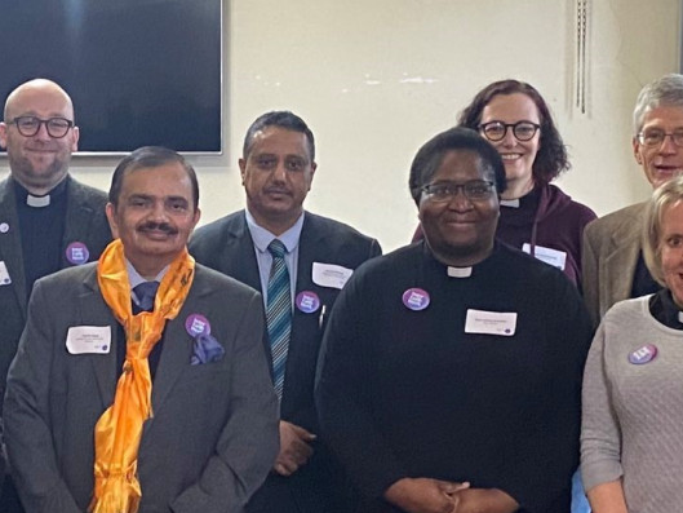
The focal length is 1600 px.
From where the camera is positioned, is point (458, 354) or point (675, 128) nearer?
point (458, 354)

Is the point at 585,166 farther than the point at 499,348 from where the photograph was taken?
Yes

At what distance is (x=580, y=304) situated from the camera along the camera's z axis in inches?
125

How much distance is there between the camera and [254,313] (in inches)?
125

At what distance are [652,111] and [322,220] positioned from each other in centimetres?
80

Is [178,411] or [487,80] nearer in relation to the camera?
[178,411]

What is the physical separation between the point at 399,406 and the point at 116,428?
55 cm

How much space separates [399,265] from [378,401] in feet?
0.89

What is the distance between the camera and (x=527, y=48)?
25.7ft

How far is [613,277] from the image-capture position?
3626mm

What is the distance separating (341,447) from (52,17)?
190 inches

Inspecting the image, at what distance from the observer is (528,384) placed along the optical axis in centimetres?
308

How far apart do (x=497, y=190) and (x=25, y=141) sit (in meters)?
1.24

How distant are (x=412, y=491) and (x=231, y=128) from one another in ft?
15.9

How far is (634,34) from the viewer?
7869mm

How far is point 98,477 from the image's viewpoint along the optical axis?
3.02m

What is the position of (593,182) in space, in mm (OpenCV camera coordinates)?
(1225, -355, 7926)

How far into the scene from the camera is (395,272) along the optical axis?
3.18 metres

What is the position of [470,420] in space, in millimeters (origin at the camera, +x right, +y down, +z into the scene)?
(246, 314, 3065)

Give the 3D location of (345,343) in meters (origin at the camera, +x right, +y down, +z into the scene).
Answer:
(0.01, 0.17, 3.18)

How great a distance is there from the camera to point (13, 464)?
309 centimetres

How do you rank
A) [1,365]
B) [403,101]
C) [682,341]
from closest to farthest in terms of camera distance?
[682,341], [1,365], [403,101]

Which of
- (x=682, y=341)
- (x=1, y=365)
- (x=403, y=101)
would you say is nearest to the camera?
(x=682, y=341)
